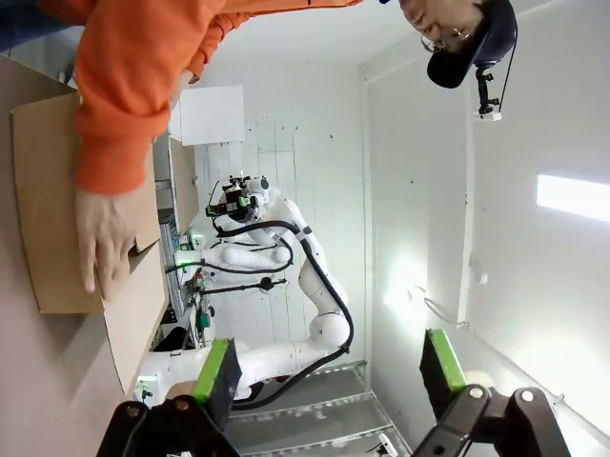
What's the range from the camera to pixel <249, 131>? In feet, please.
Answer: 10.3
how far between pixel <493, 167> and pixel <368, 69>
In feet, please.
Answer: 5.6
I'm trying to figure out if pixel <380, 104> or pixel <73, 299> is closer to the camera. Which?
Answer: pixel <73, 299>
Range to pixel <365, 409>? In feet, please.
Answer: 10.6
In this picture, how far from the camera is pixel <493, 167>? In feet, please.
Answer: 5.7
